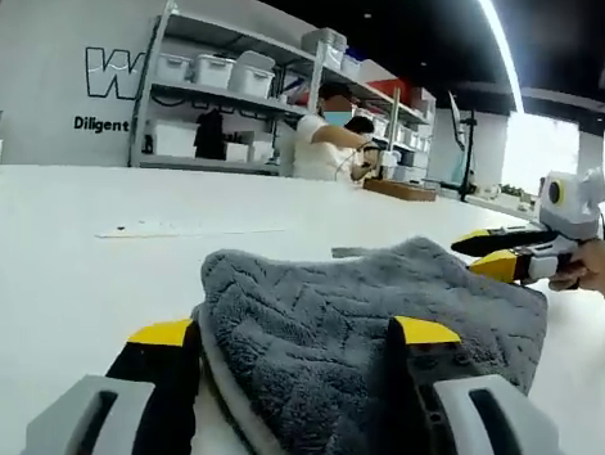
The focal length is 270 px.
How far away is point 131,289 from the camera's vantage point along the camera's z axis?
0.552 feet

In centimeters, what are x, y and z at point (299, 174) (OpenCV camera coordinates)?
(-1.4, -30.3, 153.3)

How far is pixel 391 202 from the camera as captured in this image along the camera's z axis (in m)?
0.90

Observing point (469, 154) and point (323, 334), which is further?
point (469, 154)

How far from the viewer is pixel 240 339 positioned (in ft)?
0.32

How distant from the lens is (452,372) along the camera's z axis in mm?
69

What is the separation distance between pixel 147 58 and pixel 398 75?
4.17 m

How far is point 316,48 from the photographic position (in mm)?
2220

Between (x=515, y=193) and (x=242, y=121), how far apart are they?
367.0 cm

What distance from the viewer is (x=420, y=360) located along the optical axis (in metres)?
0.08

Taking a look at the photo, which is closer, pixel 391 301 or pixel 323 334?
pixel 323 334

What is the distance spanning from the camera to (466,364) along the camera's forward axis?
7.1 cm

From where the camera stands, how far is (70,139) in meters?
1.59

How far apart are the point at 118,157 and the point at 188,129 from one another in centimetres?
73.4

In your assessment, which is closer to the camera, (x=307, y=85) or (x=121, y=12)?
(x=121, y=12)

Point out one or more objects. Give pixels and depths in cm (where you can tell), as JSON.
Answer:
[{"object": "grey towel", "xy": [369, 325], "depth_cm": 12.6}, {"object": "white table", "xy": [16, 267]}]

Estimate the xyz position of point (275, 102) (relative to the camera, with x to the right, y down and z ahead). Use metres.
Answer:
(-0.223, -1.054, 2.122)

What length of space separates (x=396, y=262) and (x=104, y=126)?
2544 mm
